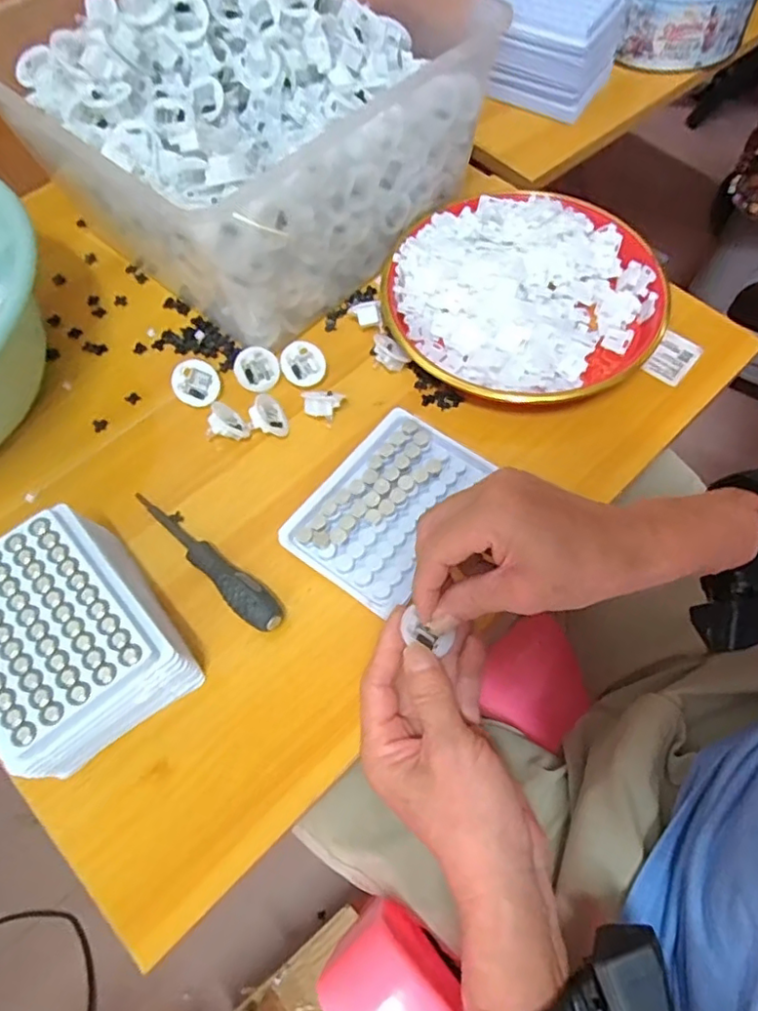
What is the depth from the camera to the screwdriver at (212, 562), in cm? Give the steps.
Edge pixels: (137, 498), (282, 623)
Real size parallel to the image plane ≈ 12.6 cm
Size in pixels = √((282 − 137)² + (623 − 498)²) = 191 px
Focal length ≈ 600 px
Distance = focal length × real size ÷ size in pixels = 600 × 12.6 ÷ 191 = 39.6 cm
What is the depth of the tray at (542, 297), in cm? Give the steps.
Edge pixels: (382, 297), (668, 297)
Real size parallel to the image plane ≈ 23.0 cm
Size in pixels = 668 − 382 = 286 px
Distance = focal length × real size ÷ size in pixels = 600 × 23.0 ÷ 286 = 48.3 cm
